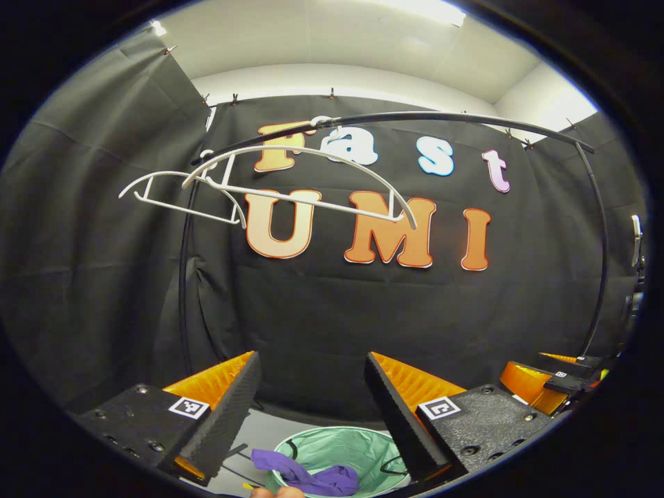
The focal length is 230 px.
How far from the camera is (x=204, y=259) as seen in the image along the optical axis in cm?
88.4

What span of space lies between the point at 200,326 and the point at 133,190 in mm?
723

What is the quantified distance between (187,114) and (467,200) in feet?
4.540

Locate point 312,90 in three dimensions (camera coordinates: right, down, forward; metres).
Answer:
(-0.085, -0.966, 0.898)

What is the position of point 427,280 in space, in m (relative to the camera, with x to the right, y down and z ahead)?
(0.383, 0.141, 0.823)

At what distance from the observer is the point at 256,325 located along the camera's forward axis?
2.857 feet

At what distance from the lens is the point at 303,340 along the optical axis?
832mm

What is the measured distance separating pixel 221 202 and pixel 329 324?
29.35 inches

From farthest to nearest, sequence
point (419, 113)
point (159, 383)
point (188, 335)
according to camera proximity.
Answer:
1. point (188, 335)
2. point (159, 383)
3. point (419, 113)

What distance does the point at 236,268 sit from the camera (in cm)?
90.0

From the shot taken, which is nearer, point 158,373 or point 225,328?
point 158,373

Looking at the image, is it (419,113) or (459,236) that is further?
(459,236)

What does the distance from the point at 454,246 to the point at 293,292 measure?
702 mm

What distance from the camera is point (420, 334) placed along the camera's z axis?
0.810m

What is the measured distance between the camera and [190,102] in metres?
0.671

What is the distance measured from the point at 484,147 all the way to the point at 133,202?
5.143ft

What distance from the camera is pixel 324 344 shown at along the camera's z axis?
81.9cm

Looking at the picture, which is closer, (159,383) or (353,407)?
(159,383)

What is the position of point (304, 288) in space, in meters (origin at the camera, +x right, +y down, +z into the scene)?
(-0.105, 0.172, 0.840)

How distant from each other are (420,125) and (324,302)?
41.40 inches

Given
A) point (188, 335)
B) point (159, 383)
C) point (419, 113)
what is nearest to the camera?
point (419, 113)

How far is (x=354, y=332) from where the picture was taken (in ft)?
2.659

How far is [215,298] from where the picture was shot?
34.99 inches
